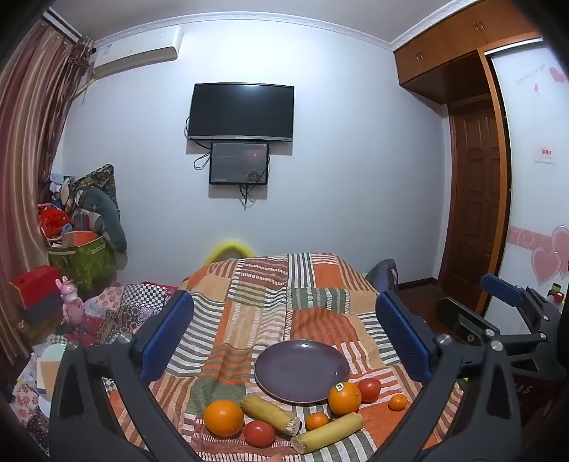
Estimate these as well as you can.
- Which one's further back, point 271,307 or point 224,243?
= point 224,243
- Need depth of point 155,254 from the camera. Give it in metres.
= 1.43
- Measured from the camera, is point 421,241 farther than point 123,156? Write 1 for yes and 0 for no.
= 1
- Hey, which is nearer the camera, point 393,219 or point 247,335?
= point 247,335
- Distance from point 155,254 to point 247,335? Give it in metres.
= 1.27
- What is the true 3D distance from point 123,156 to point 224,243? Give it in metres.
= 1.04
